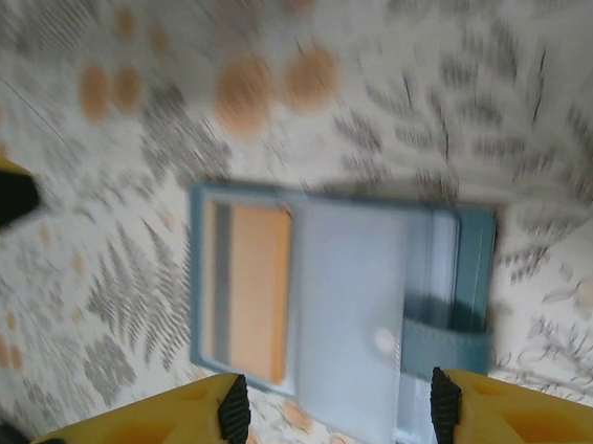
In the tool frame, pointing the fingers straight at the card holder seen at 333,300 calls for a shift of 0.1 centimetres to the left and 2.7 centimetres down.
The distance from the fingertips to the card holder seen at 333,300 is 8.1 centimetres.
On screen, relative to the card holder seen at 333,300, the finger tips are lower.
